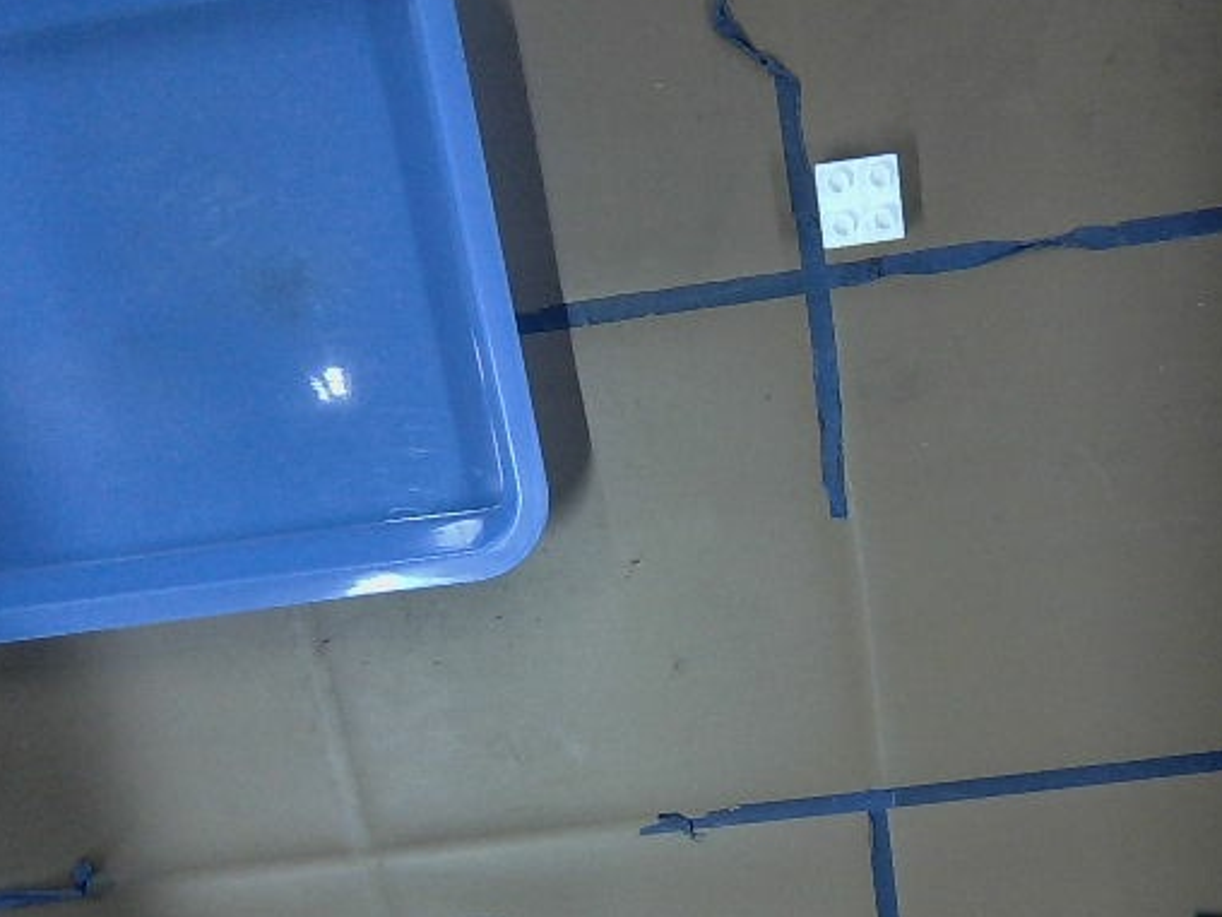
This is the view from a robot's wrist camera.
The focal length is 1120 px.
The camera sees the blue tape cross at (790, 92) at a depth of 0.442 metres.
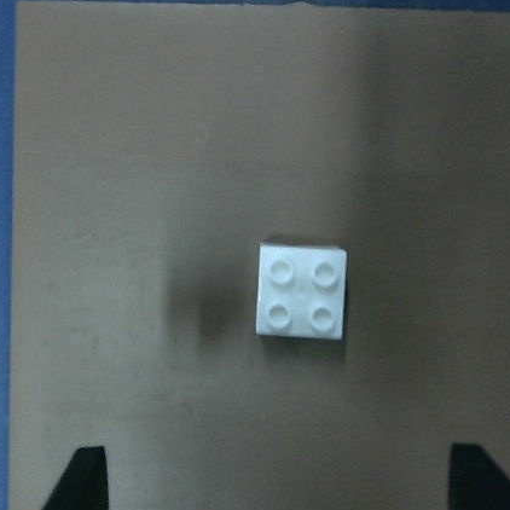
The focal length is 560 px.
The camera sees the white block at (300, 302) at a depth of 0.209 metres.
